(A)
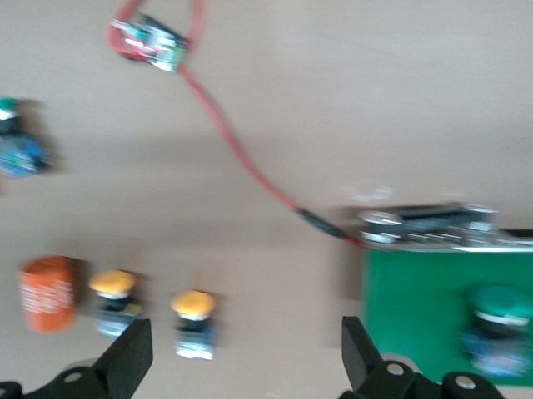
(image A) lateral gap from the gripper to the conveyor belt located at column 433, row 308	Right 165 millimeters
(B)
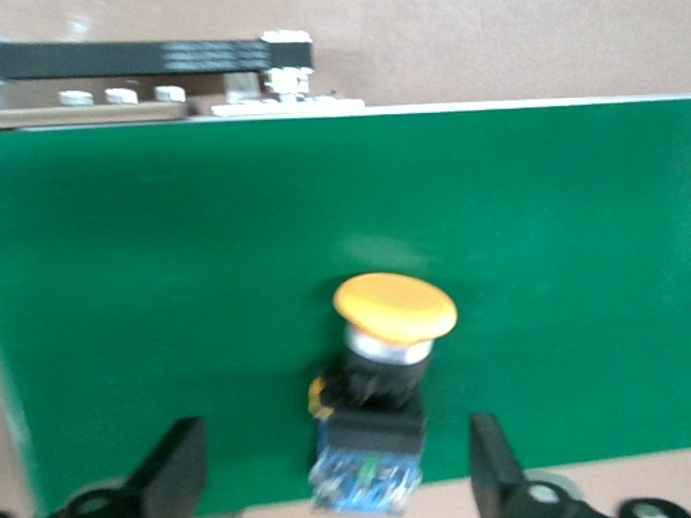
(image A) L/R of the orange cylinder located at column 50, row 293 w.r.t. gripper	Left
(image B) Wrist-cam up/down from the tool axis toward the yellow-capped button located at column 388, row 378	Up
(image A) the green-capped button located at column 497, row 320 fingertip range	264 millimeters
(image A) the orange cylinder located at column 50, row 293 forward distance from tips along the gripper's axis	200 millimeters
